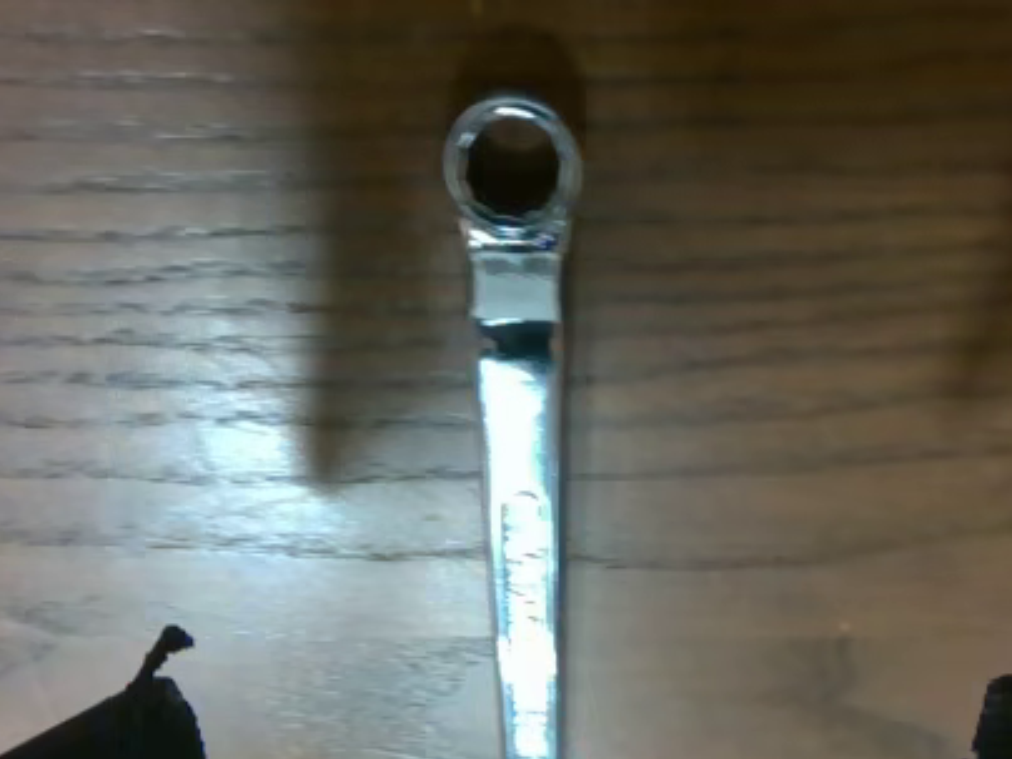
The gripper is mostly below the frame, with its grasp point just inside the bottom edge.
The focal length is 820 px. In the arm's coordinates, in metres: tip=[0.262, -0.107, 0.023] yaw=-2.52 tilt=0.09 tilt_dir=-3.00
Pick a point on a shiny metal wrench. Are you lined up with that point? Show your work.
Shiny metal wrench: pixel (517, 234)
Going straight down, the gripper lands at: (562, 591)
Gap right in the image: about -0.005 m
Gap up in the image: about 0.054 m
Image right, in the arm's axes = (cos(yaw), sin(yaw)) = (cos(-2.52), sin(-2.52)) = (-0.813, -0.582)
Image up, in the arm's axes = (-sin(yaw), cos(yaw)) = (0.582, -0.813)
Move = gap right * image right + gap up * image up = -0.005 * (-0.813, -0.582) + 0.054 * (0.582, -0.813) = (0.035, -0.041) m
Goal = tip + move = (0.262, -0.107) + (0.035, -0.041) = (0.297, -0.148) m
Length of the move = sqrt(0.035^2 + (-0.041)^2) = 0.054 m
Lined up (within 0.02 m)? 0.054 >= 0.02, so no
